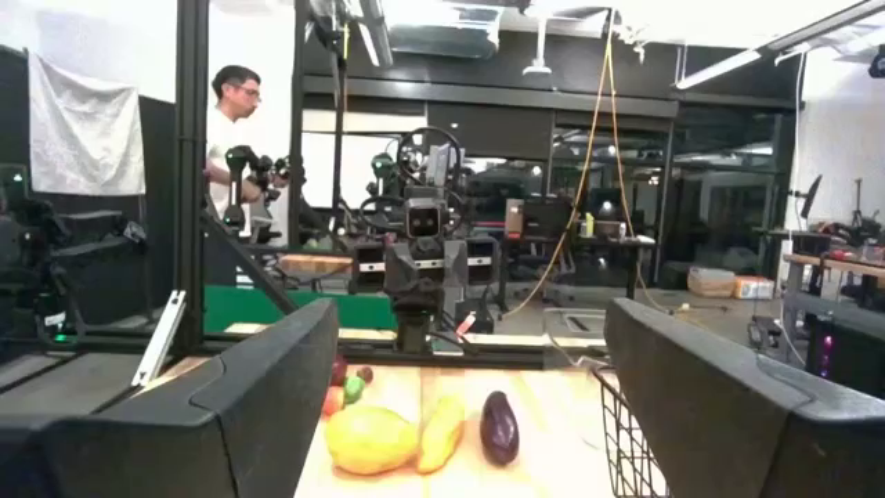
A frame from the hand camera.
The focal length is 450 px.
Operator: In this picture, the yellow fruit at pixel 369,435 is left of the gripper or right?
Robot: Left
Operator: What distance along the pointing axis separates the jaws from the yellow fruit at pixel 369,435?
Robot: About 24.8cm
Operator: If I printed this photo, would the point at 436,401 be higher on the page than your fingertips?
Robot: No
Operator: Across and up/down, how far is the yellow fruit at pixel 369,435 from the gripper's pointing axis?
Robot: Left by 7.9cm, then down by 27.2cm
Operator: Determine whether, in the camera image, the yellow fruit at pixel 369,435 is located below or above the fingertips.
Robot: Below
